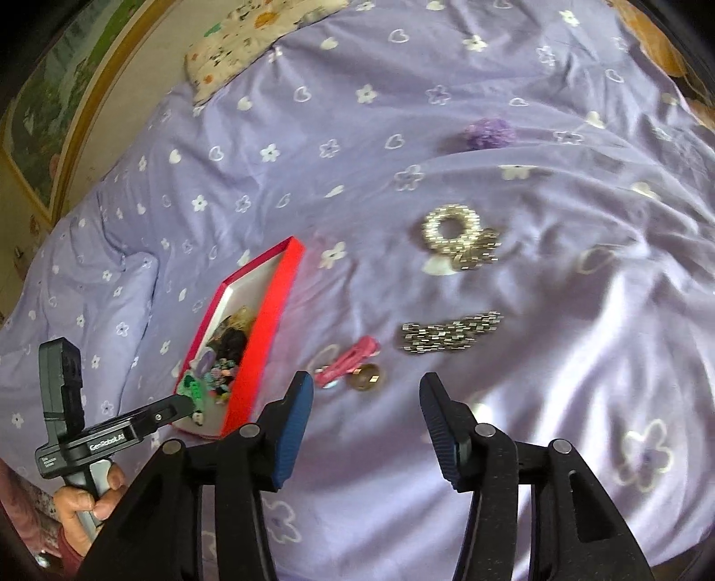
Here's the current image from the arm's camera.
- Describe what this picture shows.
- A black two-jawed gripper reaches over a purple sheet with a heart and flower pattern, where a red-edged box of small items, a pink object, beaded and metallic jewelry and a fluffy purple item are laid out, while a hand holds another device at the left.
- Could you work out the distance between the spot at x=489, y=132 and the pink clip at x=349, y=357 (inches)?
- It comes to 12.8 inches.
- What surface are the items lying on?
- A patterned purple bedsheet
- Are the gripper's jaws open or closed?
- Open
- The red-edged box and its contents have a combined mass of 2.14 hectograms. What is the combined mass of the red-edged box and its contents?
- The red-edged box and its contents have a combined mass of 2.14 hectograms.
